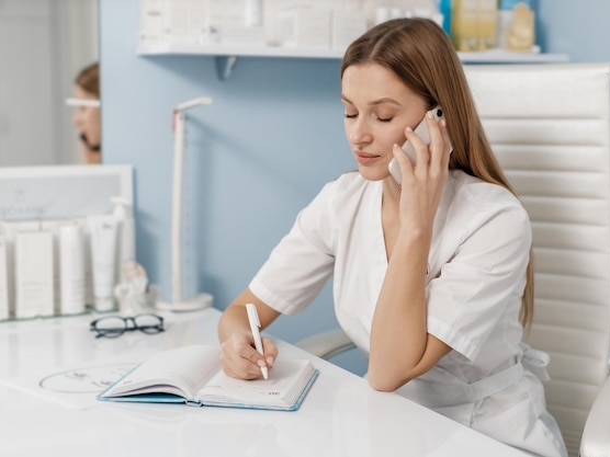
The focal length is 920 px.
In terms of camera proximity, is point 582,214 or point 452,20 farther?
point 452,20

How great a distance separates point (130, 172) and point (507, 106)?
2.91ft

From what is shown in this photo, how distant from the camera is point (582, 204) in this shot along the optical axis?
175 cm

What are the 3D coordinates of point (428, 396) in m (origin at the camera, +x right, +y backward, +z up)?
(0.22, -1.60, -0.29)

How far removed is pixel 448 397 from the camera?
158cm

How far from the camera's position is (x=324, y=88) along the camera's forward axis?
236 centimetres

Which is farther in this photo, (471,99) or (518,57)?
(518,57)

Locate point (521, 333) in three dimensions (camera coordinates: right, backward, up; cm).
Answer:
(38, -160, -18)

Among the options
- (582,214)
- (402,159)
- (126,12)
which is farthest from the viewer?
(126,12)

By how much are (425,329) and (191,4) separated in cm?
103

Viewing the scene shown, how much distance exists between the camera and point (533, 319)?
1851 millimetres

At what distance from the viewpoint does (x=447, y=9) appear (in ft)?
7.69

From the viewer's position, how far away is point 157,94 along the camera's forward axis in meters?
2.16

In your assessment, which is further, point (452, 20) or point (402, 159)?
point (452, 20)

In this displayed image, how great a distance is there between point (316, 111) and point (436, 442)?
1.29m

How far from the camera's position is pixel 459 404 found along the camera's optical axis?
158cm

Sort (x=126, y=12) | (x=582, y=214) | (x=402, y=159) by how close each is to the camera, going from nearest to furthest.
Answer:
(x=402, y=159) → (x=582, y=214) → (x=126, y=12)

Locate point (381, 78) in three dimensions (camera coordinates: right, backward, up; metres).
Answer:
(0.13, -1.51, 0.25)

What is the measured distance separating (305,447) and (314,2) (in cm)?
138

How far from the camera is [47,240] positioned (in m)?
1.99

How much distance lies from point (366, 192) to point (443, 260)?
24 centimetres

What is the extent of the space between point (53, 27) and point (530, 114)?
107 cm

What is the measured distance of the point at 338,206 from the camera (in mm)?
1700
